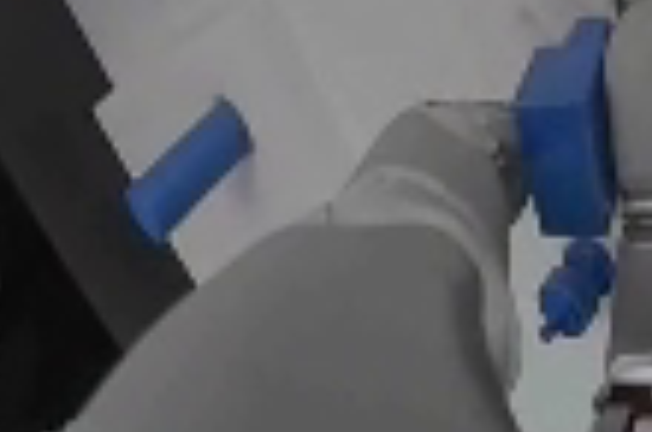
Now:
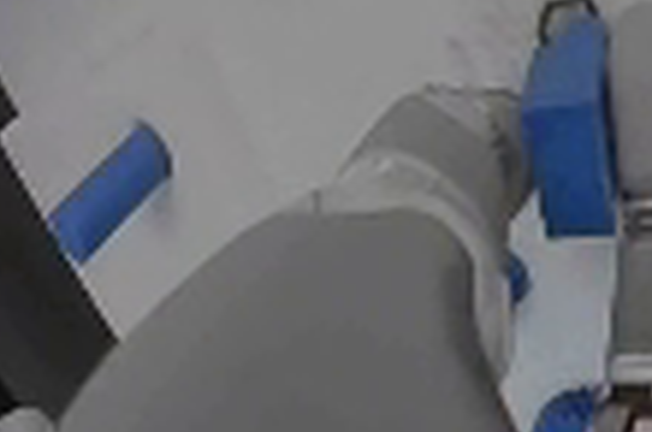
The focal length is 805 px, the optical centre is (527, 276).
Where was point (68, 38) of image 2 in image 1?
[152, 12]
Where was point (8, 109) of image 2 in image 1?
[104, 82]
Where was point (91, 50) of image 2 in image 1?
[175, 24]
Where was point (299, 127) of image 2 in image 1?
[377, 103]
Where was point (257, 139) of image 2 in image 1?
[337, 115]
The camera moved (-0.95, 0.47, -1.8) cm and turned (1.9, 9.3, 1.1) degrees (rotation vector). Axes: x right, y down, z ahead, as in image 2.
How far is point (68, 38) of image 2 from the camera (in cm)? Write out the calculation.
Same point in image 1: (152, 12)
Lens distortion: too large to triangulate
Depth by eye ≈ 25.3 cm
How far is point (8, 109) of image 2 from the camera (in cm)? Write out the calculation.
Same point in image 1: (104, 82)
Lens distortion: too large to triangulate
Depth by eye ≈ 31.1 cm
